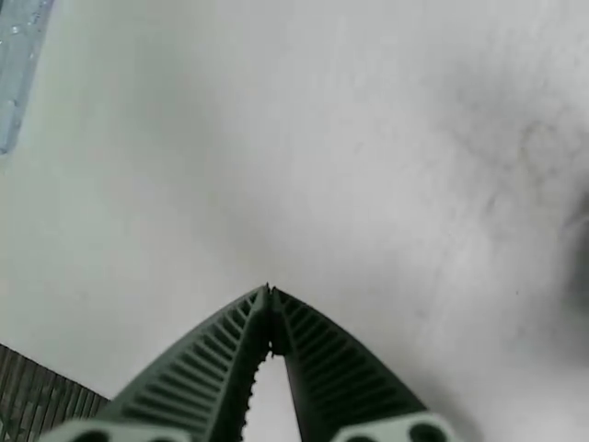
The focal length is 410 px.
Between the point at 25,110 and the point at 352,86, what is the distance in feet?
0.867

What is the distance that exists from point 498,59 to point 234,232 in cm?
20.5

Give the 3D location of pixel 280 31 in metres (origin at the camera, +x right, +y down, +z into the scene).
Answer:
(-0.011, -0.131, 0.288)

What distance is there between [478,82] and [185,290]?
0.244 m

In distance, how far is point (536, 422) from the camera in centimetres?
25.6

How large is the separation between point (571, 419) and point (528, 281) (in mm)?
88

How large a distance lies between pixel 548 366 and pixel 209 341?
240 millimetres

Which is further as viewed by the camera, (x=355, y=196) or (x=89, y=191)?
(x=89, y=191)

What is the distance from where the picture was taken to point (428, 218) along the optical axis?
26.8 centimetres

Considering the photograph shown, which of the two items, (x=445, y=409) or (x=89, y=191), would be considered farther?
(x=89, y=191)

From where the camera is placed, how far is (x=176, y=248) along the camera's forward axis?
310 millimetres

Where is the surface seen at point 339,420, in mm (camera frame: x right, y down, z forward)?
(8, 38, 81)

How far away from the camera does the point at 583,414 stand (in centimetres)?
25.0

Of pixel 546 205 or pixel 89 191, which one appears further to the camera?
pixel 89 191

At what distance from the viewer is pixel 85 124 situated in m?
0.326

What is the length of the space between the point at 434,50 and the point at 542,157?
0.093 meters

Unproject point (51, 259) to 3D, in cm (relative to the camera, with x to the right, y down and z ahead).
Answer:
(-19.7, 3.0, 33.6)

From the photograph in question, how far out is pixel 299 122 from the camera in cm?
28.6

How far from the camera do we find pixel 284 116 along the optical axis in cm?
28.9

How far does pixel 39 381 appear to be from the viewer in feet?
4.041

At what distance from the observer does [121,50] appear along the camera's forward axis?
31.7cm
